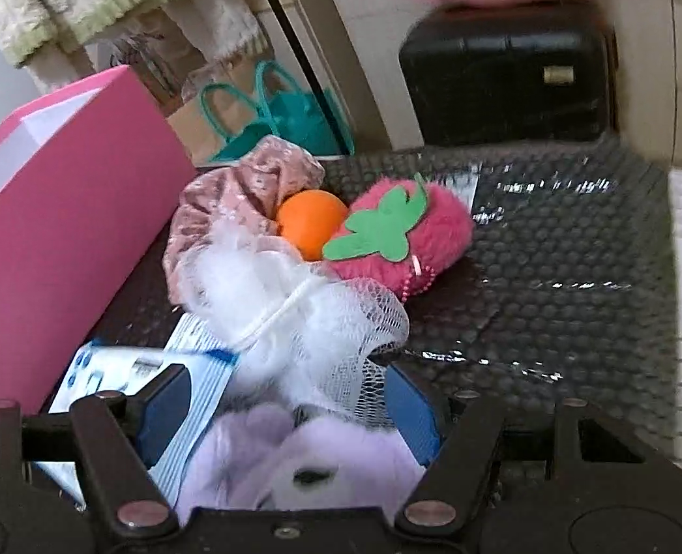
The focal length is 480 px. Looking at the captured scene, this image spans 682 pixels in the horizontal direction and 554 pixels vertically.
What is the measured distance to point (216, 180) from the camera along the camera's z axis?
0.849 feet

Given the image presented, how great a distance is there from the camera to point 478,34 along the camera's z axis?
679 mm

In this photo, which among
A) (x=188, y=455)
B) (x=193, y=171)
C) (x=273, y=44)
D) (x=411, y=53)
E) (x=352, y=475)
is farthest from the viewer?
(x=273, y=44)

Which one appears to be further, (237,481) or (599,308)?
(599,308)

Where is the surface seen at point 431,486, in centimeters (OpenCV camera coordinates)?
(1.3, 2.9, 6.4)

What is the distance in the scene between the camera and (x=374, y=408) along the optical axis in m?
0.162

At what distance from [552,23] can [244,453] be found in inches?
29.07

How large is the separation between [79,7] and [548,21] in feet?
2.929

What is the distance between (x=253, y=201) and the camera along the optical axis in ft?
0.744

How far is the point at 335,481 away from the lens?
13.2 centimetres

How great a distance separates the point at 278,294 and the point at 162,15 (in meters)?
1.327

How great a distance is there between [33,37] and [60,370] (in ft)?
2.716

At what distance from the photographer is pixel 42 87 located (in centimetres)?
87.0

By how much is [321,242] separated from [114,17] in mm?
929

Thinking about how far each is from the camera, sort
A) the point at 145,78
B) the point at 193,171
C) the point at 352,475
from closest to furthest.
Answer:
the point at 352,475 < the point at 193,171 < the point at 145,78

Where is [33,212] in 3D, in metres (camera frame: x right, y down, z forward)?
(-0.179, -0.037, 0.242)

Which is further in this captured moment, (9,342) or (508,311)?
(9,342)

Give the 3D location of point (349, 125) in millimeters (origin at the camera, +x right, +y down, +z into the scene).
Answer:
(26, -394, 1230)

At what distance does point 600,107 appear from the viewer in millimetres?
648

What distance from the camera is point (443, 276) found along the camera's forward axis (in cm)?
21.9

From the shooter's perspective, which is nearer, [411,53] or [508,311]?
[508,311]

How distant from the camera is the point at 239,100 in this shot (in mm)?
1148

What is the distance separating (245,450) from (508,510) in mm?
118
